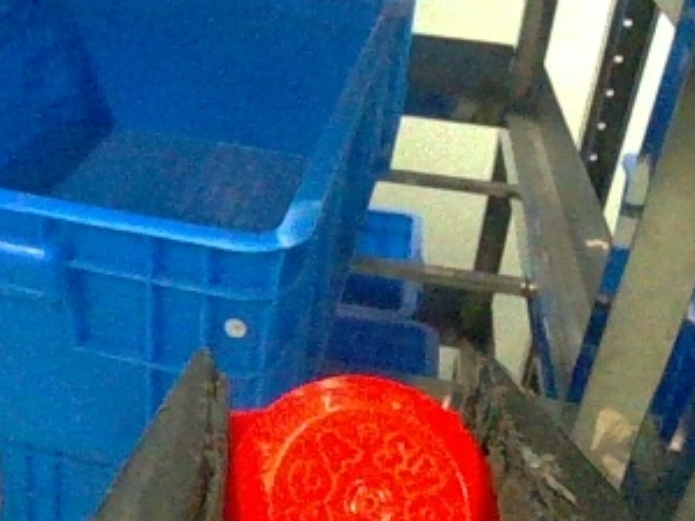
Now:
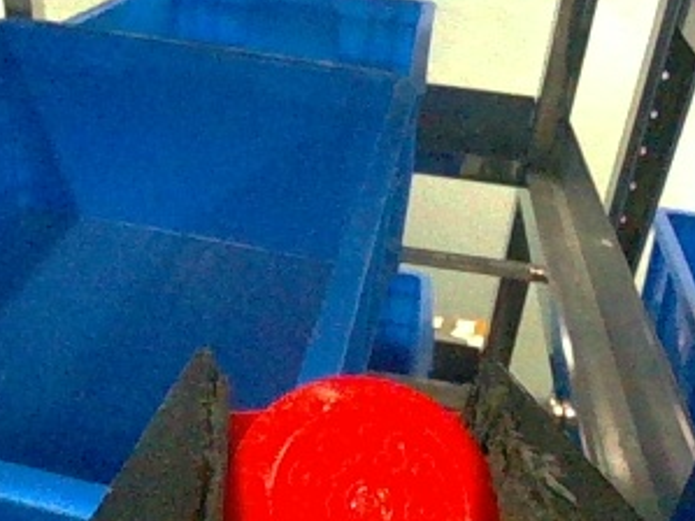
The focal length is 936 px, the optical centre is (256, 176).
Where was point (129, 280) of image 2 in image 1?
[158, 174]
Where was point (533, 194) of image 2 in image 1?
[512, 134]
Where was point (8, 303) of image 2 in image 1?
[57, 189]
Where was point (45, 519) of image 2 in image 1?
[126, 247]
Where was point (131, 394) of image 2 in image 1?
hidden
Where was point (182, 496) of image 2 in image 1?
on the gripper
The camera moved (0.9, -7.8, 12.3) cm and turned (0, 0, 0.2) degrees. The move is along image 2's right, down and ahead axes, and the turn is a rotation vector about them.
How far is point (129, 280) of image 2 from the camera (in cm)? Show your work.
Same point in image 1: (158, 174)
Lens distortion: small
With the camera's turn undone = (158, 174) rotated by (0, 0, -0.2) degrees = (158, 174)
Shift in y = 174 − 280 = -106 px
Pixels from centre = 174 − 176 = -2 px
Depth = (focal length × move down − pixels from centre × move ahead) ÷ shift = (936 × (-7.8) − (-2) × 12.3) ÷ (-106) = (-7300.8 − (-24.6)) ÷ (-106) = -7276.2 ÷ (-106) = 68.6 cm
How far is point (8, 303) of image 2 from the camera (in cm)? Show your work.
Same point in image 1: (57, 189)
Lens distortion: small
With the camera's turn undone = (57, 189) rotated by (0, 0, -0.2) degrees = (57, 190)
Shift in y = 190 − 303 = -113 px
Pixels from centre = 190 − 176 = 14 px
Depth = (focal length × move down − pixels from centre × move ahead) ÷ shift = (936 × (-7.8) − 14 × 12.3) ÷ (-113) = (-7300.8 − 172.2) ÷ (-113) = -7473 ÷ (-113) = 66.1 cm
